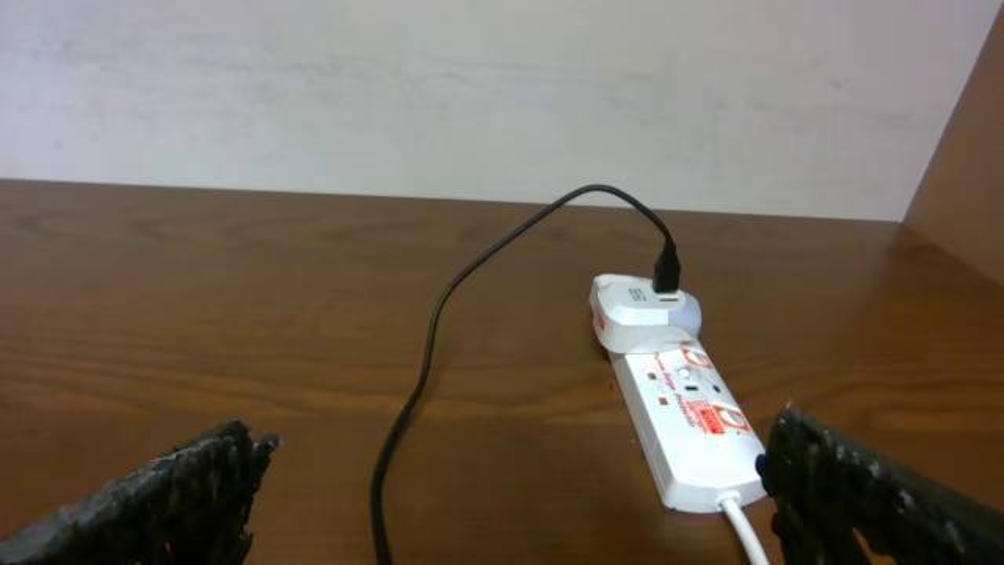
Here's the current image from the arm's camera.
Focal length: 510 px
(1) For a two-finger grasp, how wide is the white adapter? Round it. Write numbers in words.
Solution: Six centimetres.
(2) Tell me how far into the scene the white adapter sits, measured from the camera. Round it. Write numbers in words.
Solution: Twenty-eight centimetres.
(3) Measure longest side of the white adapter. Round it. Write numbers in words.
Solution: Sixteen centimetres.
